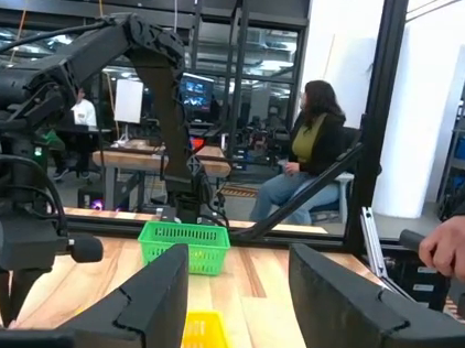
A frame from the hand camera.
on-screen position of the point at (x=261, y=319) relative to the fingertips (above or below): Below.
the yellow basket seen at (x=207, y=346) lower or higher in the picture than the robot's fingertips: Lower.
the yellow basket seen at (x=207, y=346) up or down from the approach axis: Down.
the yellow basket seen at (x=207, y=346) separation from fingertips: 12 in.
